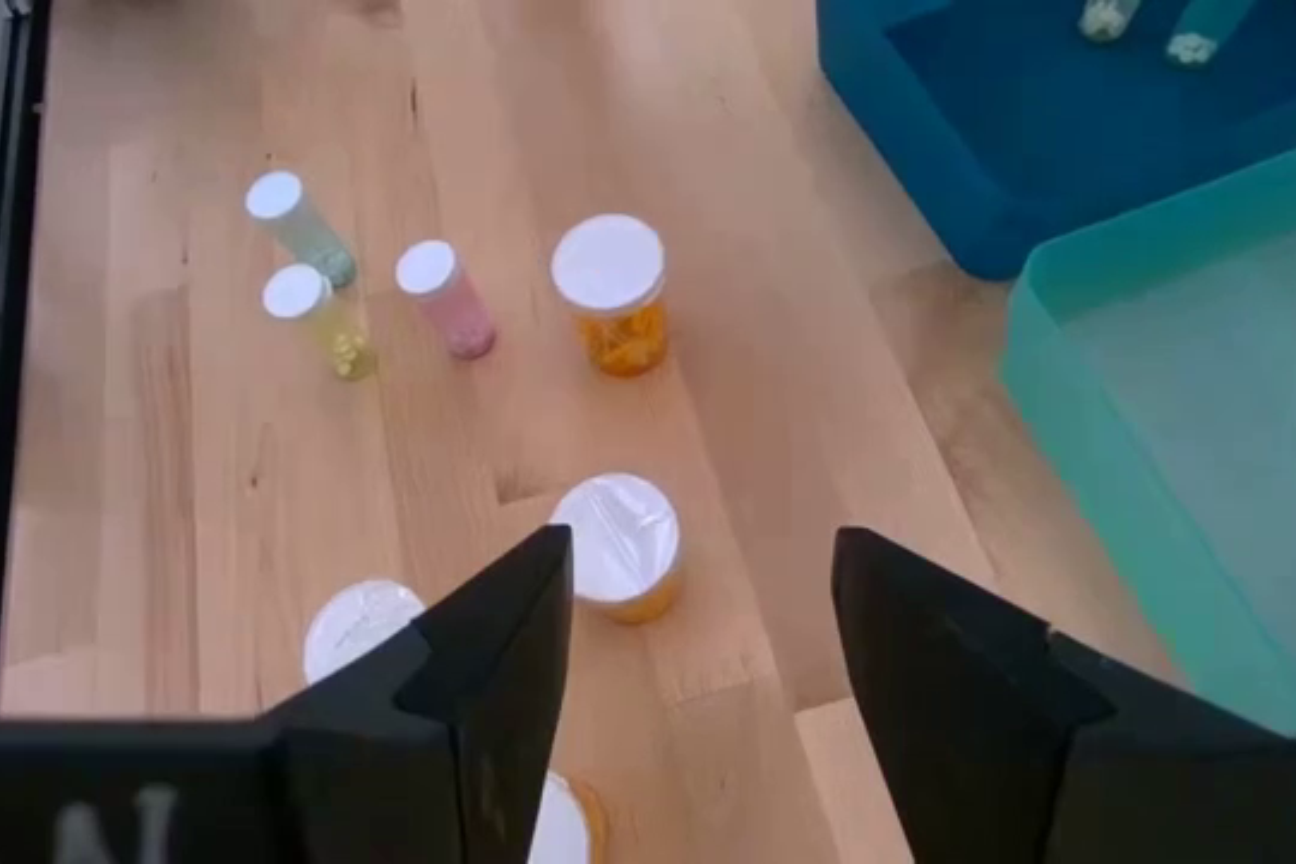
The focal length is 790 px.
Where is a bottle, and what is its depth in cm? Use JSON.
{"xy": [433, 277], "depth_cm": 32.1}
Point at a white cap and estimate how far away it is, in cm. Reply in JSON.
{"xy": [608, 255], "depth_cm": 31.2}
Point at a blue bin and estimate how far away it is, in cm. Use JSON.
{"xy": [1035, 128], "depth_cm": 39.1}
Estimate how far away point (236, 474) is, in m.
0.367
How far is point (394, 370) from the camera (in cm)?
37.9
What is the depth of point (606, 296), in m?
0.305
